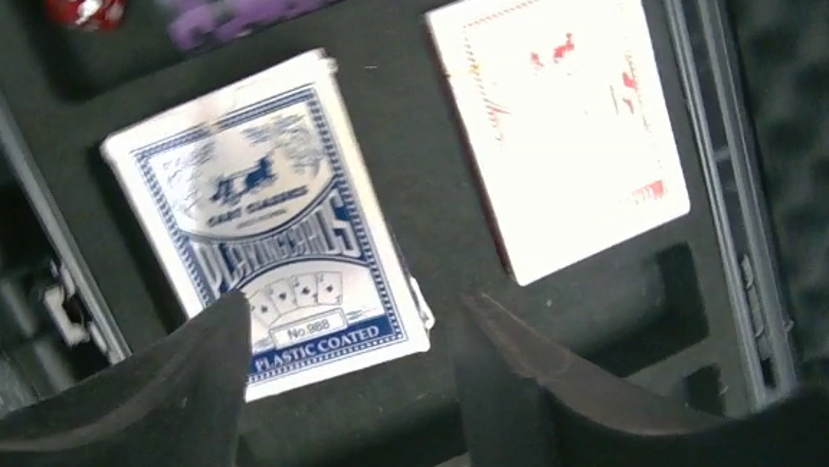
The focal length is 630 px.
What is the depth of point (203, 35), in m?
0.169
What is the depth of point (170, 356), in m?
0.098
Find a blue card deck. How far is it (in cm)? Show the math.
Position in the image: (242, 172)
Edges: (211, 92), (329, 376)
Size in pixels = sqrt((329 - 211)^2 + (376 - 92)^2) = 308 px
Actual size: about 9.1 cm
Depth = focal length * actual size / size in pixels = 630 * 9.1 / 308 = 18.6 cm
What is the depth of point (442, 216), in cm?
19.9
